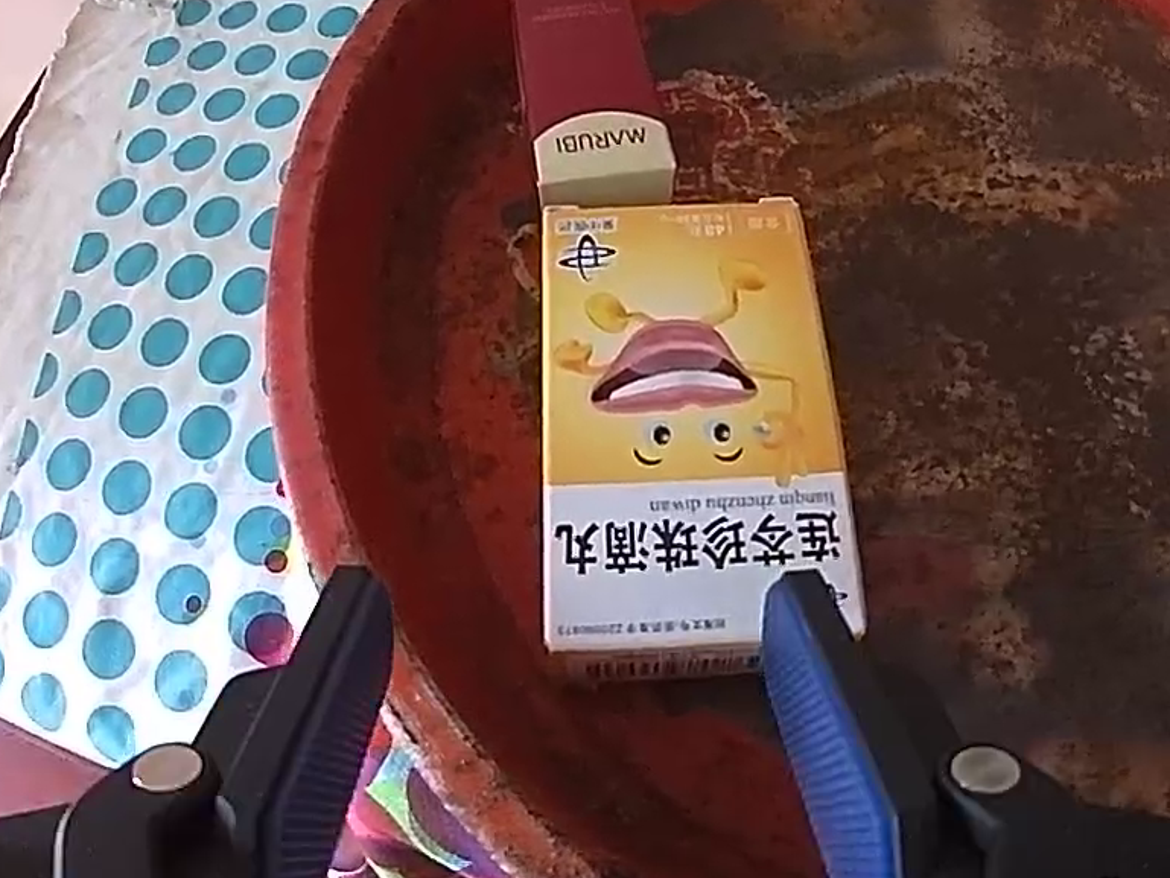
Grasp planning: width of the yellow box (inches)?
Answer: approx. 2 in
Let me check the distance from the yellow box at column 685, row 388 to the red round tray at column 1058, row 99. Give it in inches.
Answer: approx. 6 in
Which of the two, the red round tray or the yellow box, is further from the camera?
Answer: the red round tray
